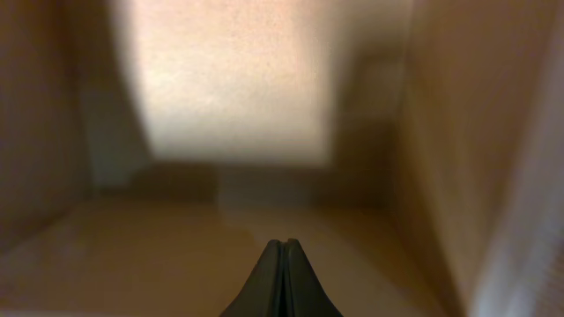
What is the range offset of point [173, 202] behind point [521, 164]?
0.101 metres.
What is the direct line distance between point [51, 53] and point [33, 90]?
0.024 metres.
Point [521, 164] and point [173, 202]: distance?
0.169 metres.
How far apart are point [386, 109] and point [381, 109] in real space, point to point?
0.003 metres.
How far into the scene is point [51, 53], counting from the camera?
0.143 metres.
Please report the distance between the lens and point [33, 90].
0.132 metres.
depth of point [157, 55]
0.155 metres.
distance camera point [381, 109]
0.157 metres.
